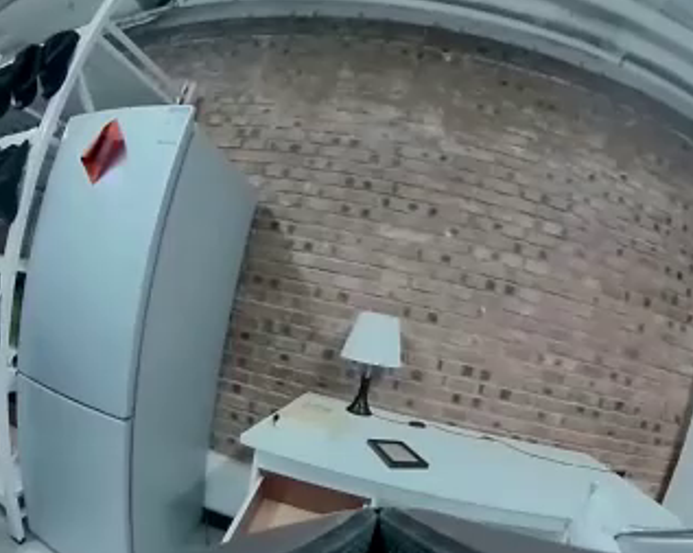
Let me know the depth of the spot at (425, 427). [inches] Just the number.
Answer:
41.9
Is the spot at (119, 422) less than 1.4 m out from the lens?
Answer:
Yes.
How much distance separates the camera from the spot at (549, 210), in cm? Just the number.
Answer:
125.7
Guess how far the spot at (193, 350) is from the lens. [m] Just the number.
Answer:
1.065
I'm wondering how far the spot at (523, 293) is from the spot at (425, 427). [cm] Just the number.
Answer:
65.9
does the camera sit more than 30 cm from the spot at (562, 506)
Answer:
Yes.
